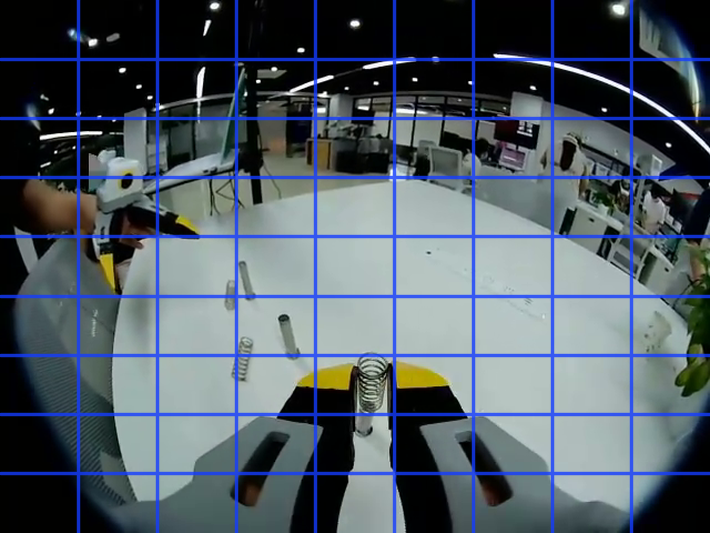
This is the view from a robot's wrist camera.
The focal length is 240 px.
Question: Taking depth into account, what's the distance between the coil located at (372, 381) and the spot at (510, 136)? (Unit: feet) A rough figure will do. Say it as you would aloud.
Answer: twelve feet

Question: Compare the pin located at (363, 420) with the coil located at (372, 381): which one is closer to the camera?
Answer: the coil

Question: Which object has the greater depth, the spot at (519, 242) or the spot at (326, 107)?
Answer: the spot at (326, 107)

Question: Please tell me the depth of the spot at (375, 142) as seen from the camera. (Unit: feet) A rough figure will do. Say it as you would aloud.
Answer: seventeen feet

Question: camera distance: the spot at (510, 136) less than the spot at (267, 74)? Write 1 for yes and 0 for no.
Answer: 1

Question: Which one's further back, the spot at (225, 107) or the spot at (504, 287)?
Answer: the spot at (225, 107)

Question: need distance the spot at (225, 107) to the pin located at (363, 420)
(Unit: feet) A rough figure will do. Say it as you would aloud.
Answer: twenty feet

